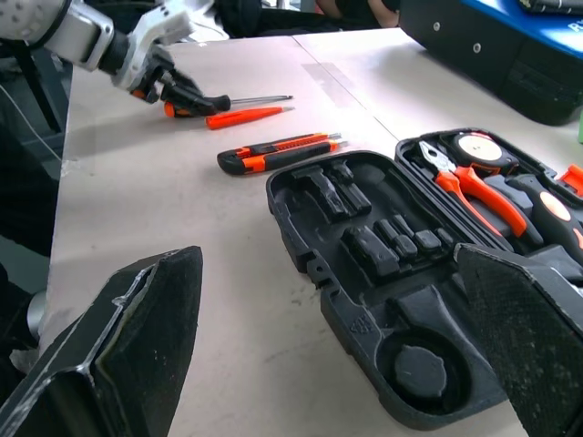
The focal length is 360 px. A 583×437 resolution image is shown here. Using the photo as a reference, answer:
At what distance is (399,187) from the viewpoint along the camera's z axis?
0.342m

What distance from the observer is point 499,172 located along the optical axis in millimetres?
357

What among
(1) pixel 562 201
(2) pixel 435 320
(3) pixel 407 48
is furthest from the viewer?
(3) pixel 407 48

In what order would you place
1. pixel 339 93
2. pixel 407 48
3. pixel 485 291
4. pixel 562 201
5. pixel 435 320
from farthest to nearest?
1. pixel 407 48
2. pixel 339 93
3. pixel 562 201
4. pixel 435 320
5. pixel 485 291

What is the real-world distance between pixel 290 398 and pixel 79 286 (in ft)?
0.605

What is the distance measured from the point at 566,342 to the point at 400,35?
2.471 ft

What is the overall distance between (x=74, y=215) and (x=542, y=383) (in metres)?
0.365

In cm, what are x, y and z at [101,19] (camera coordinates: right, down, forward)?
(-18.8, -20.3, 35.7)

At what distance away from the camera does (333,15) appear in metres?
0.985

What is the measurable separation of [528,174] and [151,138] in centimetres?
40.5

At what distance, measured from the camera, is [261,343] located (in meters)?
0.254

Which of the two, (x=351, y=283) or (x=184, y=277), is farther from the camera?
(x=351, y=283)

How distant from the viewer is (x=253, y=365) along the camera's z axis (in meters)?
0.243

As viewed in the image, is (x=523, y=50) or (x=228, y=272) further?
(x=523, y=50)

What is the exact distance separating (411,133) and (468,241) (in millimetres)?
200

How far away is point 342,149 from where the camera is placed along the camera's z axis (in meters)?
0.419

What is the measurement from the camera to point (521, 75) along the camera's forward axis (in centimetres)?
46.2

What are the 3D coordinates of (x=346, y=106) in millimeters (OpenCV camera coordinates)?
(80, -157, 491)

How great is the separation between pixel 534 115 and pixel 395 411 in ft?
1.461

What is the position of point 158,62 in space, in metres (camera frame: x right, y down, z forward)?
(-0.145, -0.177, 0.398)

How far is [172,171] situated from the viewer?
15.02 inches

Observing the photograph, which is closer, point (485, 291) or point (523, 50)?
point (485, 291)

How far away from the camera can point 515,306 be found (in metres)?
0.074
